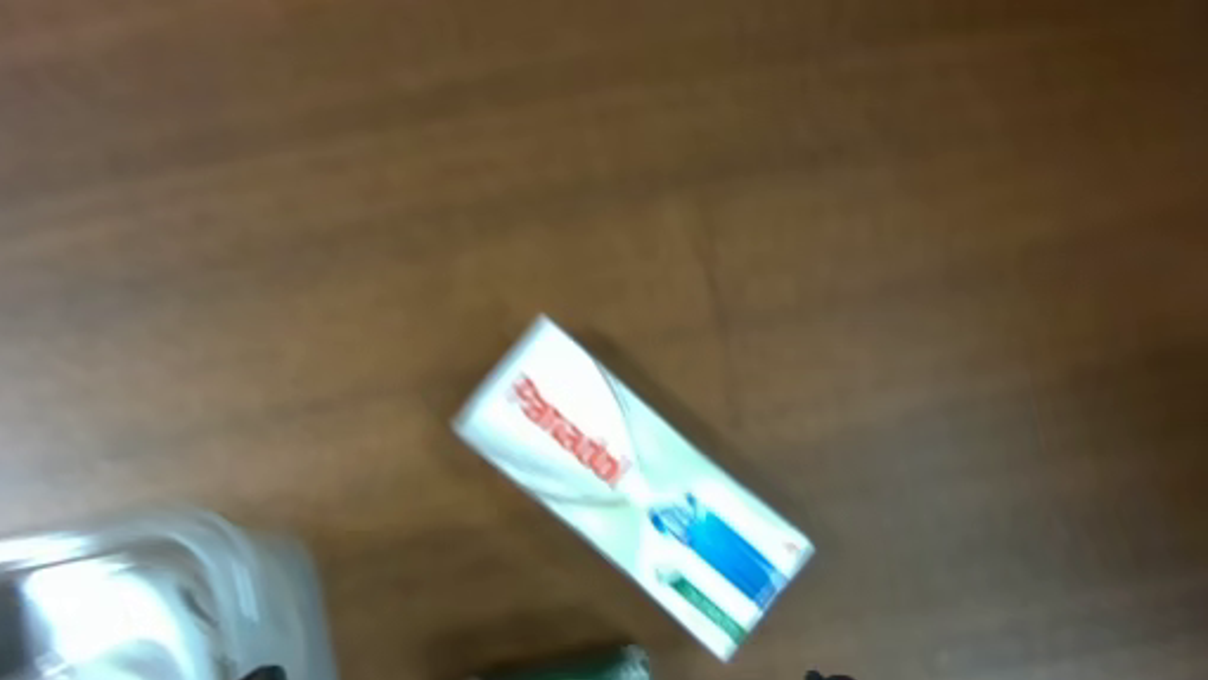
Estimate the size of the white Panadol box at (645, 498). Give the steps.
True span ≈ 12.1 cm
Edge pixels: (494, 370), (768, 602)
Span in pixels = √((768 − 494)² + (602 − 370)²) = 359 px
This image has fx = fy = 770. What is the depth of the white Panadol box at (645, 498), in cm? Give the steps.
Depth = focal length × true span ÷ span in pixels = 770 × 12.1 ÷ 359 = 26.0 cm
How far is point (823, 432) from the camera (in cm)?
29.1
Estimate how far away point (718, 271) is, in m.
0.294
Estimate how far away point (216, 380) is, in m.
0.279
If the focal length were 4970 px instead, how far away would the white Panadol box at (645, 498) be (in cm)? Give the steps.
Depth = focal length × true span ÷ span in pixels = 4970 × 12.1 ÷ 359 = 167.5 cm
